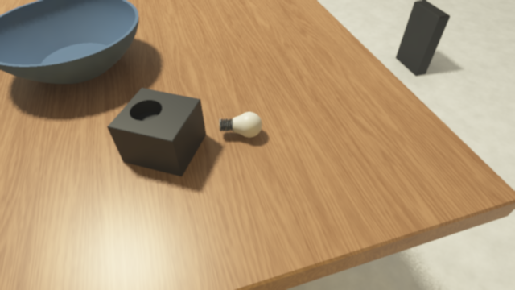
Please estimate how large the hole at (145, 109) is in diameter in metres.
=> 0.03
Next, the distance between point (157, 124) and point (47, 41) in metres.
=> 0.28
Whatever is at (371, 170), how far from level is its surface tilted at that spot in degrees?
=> 0
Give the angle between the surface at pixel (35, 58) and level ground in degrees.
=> 39
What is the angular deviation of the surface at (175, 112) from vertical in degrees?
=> 90
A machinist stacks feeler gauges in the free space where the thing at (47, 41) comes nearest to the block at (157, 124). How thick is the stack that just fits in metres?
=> 0.08
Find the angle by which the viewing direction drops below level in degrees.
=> 46
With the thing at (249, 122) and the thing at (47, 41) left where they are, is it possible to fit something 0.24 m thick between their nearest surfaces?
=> No
